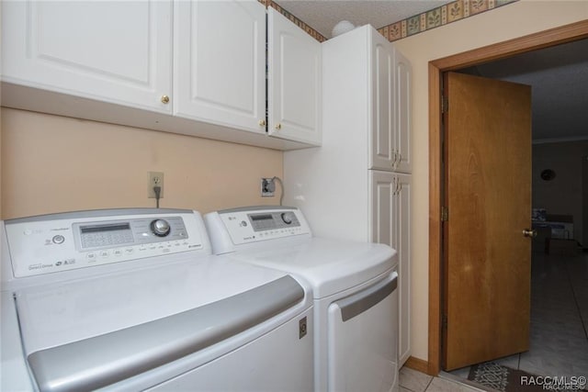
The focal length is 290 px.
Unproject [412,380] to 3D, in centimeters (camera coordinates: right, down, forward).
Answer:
(75, 118, 187)

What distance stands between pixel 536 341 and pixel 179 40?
313cm

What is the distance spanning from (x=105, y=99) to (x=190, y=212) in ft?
1.66

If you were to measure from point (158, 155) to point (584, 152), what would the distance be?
823 cm

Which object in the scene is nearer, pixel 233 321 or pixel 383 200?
pixel 233 321

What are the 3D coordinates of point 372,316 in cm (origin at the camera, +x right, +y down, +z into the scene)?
(28, 43, 105)

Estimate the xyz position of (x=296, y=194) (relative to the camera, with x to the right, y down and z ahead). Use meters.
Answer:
(0.01, -0.01, 1.85)

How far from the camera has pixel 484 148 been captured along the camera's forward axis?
2023mm

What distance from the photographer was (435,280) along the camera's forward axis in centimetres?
194

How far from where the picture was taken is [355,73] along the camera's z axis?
1.59 m

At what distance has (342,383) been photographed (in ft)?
3.05

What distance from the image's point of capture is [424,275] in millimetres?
1989

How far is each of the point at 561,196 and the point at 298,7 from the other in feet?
24.1

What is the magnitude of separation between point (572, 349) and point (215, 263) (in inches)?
108

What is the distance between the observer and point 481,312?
6.62 ft

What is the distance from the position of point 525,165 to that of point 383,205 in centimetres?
132

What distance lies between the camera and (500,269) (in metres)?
2.06

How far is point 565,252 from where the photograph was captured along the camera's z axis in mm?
5777

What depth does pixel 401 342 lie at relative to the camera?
6.12 ft

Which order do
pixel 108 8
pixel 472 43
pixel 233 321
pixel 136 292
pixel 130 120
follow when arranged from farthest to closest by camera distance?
pixel 472 43, pixel 130 120, pixel 108 8, pixel 136 292, pixel 233 321

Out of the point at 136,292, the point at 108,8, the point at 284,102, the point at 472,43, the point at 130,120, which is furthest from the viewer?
the point at 472,43

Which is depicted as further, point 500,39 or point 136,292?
point 500,39
